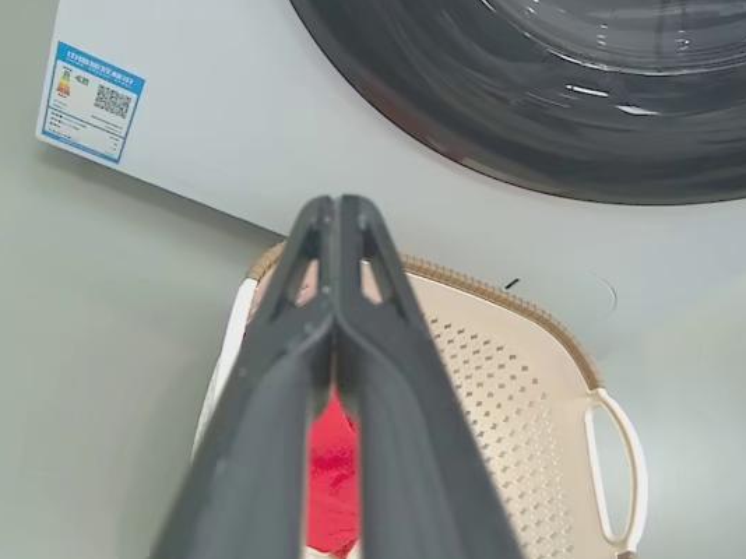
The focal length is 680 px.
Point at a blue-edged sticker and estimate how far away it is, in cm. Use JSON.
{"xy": [95, 90], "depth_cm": 53.5}
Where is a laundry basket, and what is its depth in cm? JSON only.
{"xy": [512, 355], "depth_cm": 54.8}
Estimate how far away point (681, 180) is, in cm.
48.8
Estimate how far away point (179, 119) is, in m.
0.543
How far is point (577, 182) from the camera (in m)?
0.492
